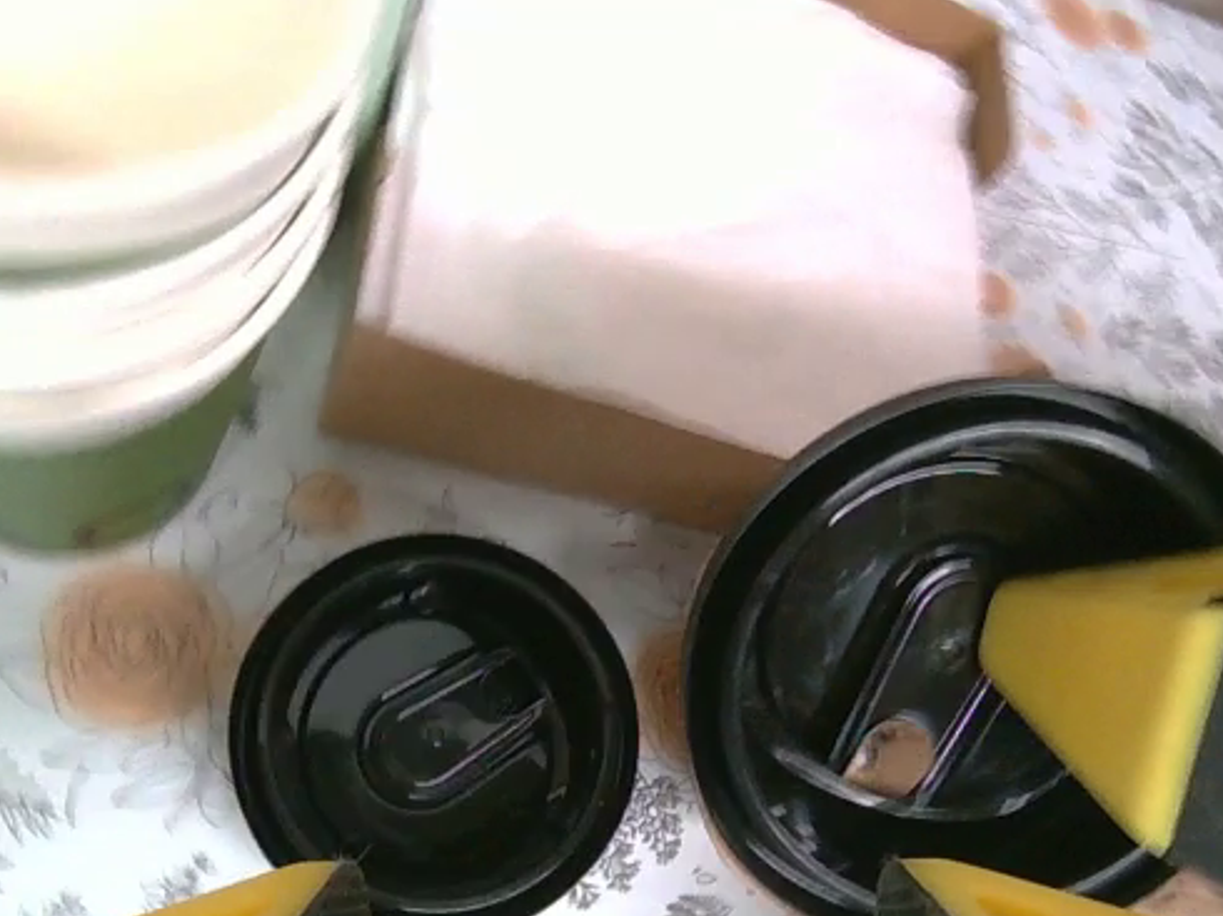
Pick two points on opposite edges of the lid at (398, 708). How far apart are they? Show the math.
Physical span ~ 9.0 cm
Edge pixels: (265, 623), (607, 843)
Apparent span = sqrt((607 - 265)**2 + (843 - 623)**2) = 407 px
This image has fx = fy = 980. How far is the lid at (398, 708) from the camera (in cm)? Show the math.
Distance from the camera = focal length * physical span / apparent span = 980 * 9.0 / 407 = 21.7 cm
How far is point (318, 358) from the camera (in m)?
0.268
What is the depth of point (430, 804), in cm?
22.7
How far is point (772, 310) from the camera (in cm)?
28.3
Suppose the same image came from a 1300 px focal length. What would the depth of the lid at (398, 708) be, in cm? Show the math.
Distance from the camera = focal length * physical span / apparent span = 1300 * 9.0 / 407 = 28.7 cm
